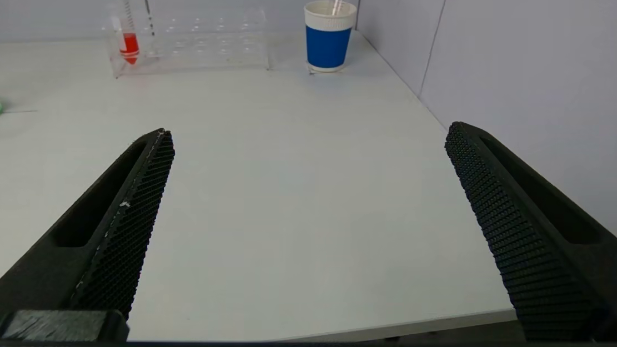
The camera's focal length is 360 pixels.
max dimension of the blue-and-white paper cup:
10.9 cm.
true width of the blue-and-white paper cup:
6.3 cm.
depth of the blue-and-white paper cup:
50.8 cm.
